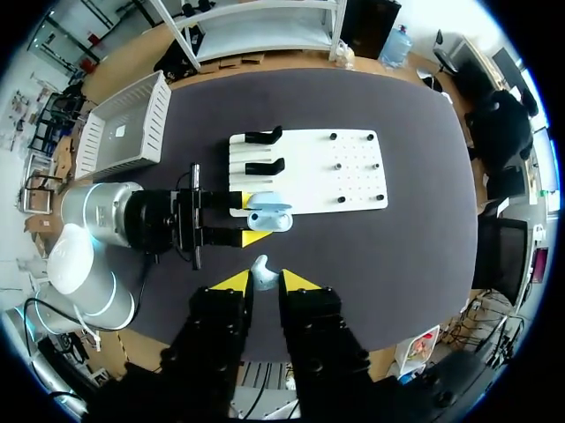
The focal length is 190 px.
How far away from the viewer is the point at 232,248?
0.331m

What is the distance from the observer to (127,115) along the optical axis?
1.292 feet

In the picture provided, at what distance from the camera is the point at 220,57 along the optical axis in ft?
3.870

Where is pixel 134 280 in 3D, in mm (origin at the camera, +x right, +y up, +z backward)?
(-338, -186, -342)

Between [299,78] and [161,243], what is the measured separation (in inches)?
16.52

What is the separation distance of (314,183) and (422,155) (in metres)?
0.280

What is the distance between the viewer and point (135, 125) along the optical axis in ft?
1.272

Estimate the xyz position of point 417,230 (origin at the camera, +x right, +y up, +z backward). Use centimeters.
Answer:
(30.5, -5.2, -30.2)

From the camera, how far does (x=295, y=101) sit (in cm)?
34.8

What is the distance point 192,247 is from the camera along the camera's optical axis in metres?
0.209

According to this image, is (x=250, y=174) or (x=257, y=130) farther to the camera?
(x=257, y=130)

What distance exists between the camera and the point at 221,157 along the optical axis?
1.147ft

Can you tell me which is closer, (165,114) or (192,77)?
(165,114)

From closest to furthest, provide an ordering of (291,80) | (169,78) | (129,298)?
(129,298) → (291,80) → (169,78)

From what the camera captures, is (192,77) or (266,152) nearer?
(266,152)

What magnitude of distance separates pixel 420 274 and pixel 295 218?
0.316m

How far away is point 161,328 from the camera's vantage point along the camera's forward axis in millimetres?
329

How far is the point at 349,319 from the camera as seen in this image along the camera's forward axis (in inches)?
11.84

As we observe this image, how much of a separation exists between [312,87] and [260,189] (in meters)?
0.259

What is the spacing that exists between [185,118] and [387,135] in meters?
0.451

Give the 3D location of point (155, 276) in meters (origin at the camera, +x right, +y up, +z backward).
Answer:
(-0.259, -0.159, -0.338)

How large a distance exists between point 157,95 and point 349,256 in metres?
0.538

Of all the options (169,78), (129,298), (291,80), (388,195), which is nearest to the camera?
(129,298)
